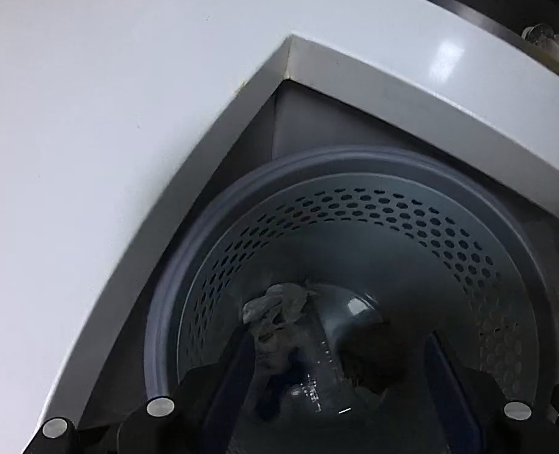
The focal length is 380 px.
1. what depth is the point at (215, 272) at
I need it in cm. Round it.
About 24 cm from the camera.
2. Locate a desk with one point.
(33, 138)
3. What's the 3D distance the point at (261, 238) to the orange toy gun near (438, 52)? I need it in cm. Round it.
I'd need a view that shows the orange toy gun, and this one doesn't.
4. Guess how far the point at (192, 251) is from the lens. I need it in cm. Round it.
I'd say 20 cm.
